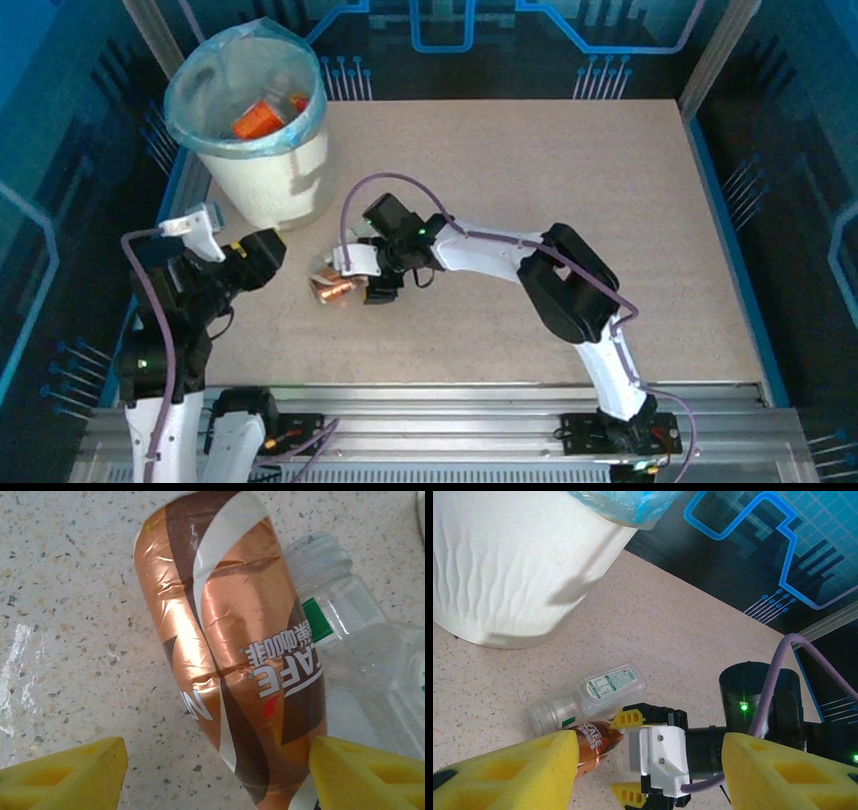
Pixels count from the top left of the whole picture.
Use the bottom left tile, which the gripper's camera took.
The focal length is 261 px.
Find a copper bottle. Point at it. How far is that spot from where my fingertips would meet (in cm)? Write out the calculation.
Where the fingertips would meet: pixel (217, 749), depth ≈ 9.3 cm
Copper bottle: pixel (232, 657), depth ≈ 8.3 cm
Forward = object depth - fingertip depth = 8.3 - 9.3 = -1.0 cm
Right of the fingertips ≈ 0.5 cm
Down from the fingertips ≈ -3.3 cm
Total distance = √(forward² + right² + down²) = √((-1.0)² + 0.5² + (-3.3)²) = 3.5 cm
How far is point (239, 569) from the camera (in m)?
0.08
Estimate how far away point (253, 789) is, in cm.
9.8
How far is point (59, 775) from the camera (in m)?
0.07
